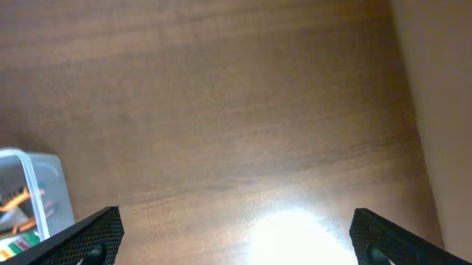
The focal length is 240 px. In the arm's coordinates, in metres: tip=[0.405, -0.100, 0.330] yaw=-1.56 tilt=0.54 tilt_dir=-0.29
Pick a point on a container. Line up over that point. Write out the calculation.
Container: pixel (30, 169)
Spot straight below the gripper: (201, 166)
Gap right in the picture ≈ -0.217 m
Gap up in the picture ≈ 0.002 m
Picture right, in the arm's axes = (cos(yaw), sin(yaw)) = (cos(-1.56), sin(-1.56)) = (0.011, -1.000)
Picture up, in the arm's axes = (-sin(yaw), cos(yaw)) = (1.000, 0.011)
Move = gap right * picture right + gap up * picture up = -0.217 * (0.011, -1.000) + 0.002 * (1.000, 0.011) = (0.000, 0.217) m
New position = tip + move = (0.405, -0.100) + (0.000, 0.217) = (0.405, 0.117) m
Distance to move = sqrt(0.000^2 + 0.217^2) = 0.217 m
Lined up before moving (within 0.02 m)? 0.217 >= 0.02, so no
